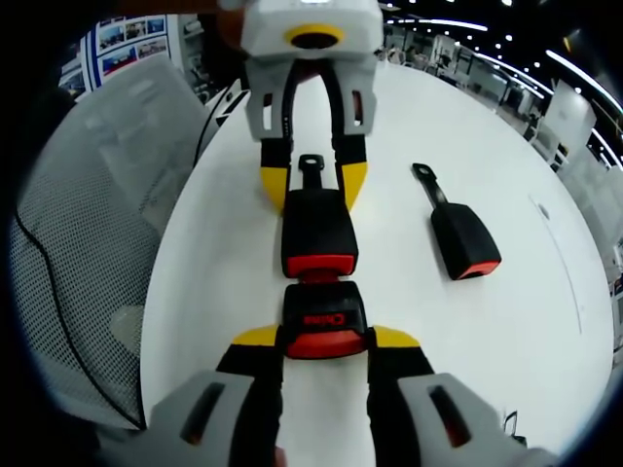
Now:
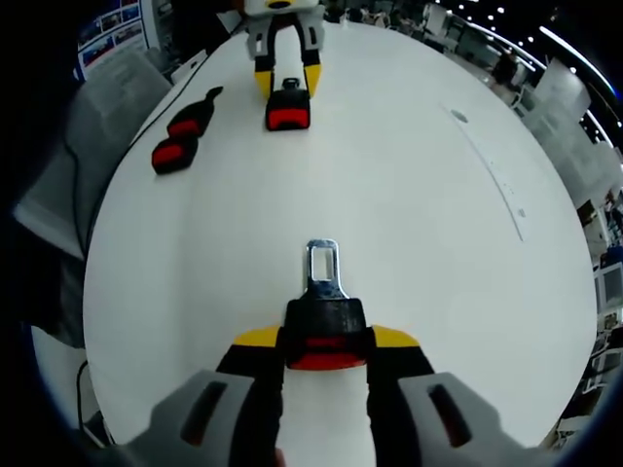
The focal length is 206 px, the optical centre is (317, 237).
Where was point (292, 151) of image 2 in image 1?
[478, 315]
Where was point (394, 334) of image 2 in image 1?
on the gripper
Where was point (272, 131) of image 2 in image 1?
[450, 279]
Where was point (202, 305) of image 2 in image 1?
out of view
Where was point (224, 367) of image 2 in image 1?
on the gripper
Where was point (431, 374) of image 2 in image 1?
on the gripper
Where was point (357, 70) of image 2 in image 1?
[461, 150]
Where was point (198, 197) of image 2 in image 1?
hidden
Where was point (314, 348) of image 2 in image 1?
moved
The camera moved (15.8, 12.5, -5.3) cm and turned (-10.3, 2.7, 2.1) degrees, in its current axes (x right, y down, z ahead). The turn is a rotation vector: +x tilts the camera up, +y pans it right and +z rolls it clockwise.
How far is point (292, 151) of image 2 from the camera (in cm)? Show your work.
Match in image 1: (478, 315)
Lens distortion: too large to triangulate
Depth by eye ≈ 19.5 cm
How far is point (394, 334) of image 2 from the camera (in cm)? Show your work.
Match in image 1: it moves with the camera, so can't triangulate
Depth by eye ≈ 9.1 cm
